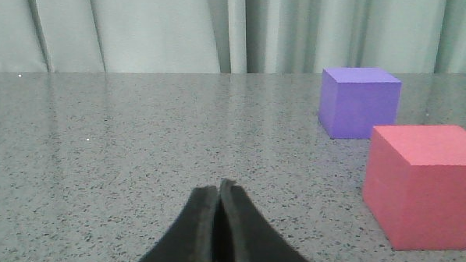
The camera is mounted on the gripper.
- Suppose a radar at the camera lens pinged once. Would the echo off the pink-red block seen at (414, 185) arrive after the echo off the purple block seen at (359, 97)?
(A) yes (B) no
- (B)
- Assuming they are the same real size, which would fill more of this camera's frame, the pink-red block seen at (414, 185) or the purple block seen at (359, 97)?
(A) the purple block (B) the pink-red block
- (B)
